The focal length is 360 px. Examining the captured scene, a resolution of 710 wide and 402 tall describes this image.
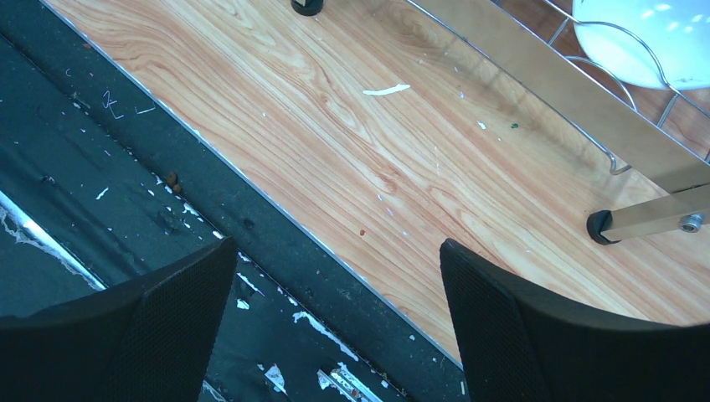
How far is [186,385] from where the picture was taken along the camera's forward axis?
0.105 metres

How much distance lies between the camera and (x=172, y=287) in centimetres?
9.7

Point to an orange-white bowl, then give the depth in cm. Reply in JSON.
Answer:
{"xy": [645, 38], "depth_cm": 22.5}

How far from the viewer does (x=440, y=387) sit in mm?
225

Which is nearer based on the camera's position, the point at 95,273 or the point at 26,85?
the point at 95,273

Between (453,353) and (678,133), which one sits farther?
(678,133)

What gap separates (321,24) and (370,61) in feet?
0.146

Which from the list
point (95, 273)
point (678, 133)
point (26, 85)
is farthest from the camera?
point (678, 133)

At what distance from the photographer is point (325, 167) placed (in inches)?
9.08

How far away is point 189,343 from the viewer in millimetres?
107

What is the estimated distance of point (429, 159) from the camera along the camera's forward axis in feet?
0.793

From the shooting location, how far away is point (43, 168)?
20.7cm

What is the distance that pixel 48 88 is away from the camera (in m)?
0.219

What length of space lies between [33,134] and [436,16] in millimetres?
248

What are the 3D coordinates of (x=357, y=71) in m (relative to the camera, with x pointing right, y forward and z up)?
(0.004, 0.250, 0.089)

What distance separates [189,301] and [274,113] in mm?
154

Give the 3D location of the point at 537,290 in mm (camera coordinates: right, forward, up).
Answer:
(47, 91, -23)

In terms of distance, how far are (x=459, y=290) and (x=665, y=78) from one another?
215mm
